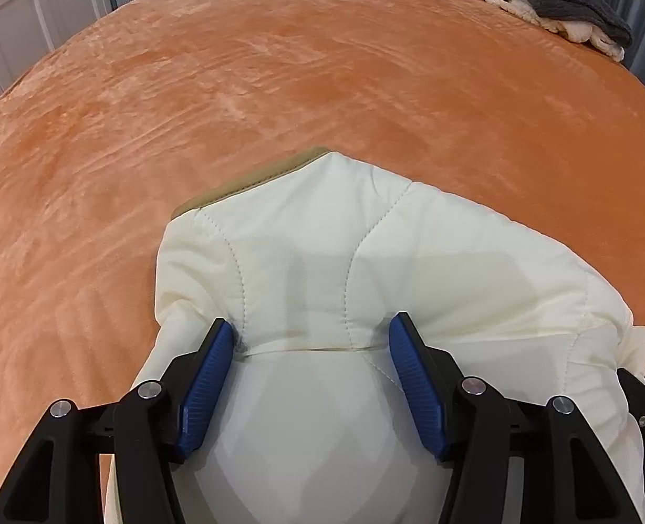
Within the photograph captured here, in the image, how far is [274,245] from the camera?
0.392 feet

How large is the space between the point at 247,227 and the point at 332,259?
3.4 cm

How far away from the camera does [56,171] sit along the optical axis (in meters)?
0.203

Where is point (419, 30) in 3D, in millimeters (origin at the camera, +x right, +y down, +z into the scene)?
(149, -343, 380)

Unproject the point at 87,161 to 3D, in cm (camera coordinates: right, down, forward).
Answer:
(-19.5, -8.1, 20.9)

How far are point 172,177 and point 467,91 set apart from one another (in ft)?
0.944

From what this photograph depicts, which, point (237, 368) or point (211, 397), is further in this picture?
point (237, 368)

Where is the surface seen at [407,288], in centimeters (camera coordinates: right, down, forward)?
(3.2, 1.0, 12.0)

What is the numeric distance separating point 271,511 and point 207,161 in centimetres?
20.6

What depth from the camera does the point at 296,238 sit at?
0.120 m

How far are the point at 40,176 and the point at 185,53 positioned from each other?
236mm

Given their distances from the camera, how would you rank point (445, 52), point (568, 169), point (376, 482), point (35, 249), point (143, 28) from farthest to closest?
point (143, 28) → point (445, 52) → point (568, 169) → point (35, 249) → point (376, 482)

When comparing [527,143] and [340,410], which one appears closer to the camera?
[340,410]

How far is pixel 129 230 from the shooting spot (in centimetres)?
17.5

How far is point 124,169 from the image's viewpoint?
0.204 meters

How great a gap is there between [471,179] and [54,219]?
0.301 m

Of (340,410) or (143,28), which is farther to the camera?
(143,28)

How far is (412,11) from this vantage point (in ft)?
1.469

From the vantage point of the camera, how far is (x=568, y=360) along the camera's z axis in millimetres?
102

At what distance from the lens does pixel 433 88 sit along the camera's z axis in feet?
0.891

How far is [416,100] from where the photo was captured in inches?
10.11

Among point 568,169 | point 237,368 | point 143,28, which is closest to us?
point 237,368

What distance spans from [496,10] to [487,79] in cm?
65.7
